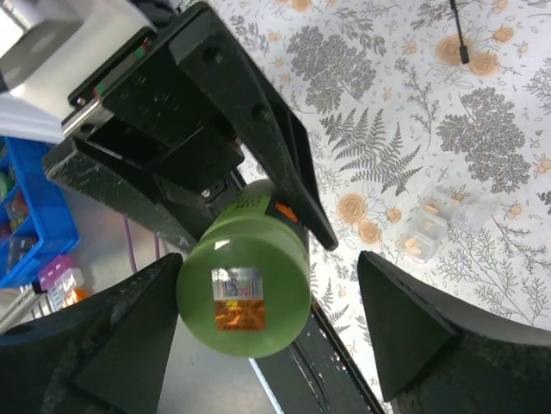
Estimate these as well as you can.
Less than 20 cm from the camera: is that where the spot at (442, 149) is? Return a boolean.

False

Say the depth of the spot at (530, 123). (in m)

0.430 m.

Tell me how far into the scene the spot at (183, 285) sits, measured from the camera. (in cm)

13.3 cm.

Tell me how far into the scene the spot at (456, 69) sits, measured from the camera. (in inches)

18.5 in.

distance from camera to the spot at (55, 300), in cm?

76.3 cm.

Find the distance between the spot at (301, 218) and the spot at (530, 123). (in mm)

388 mm.

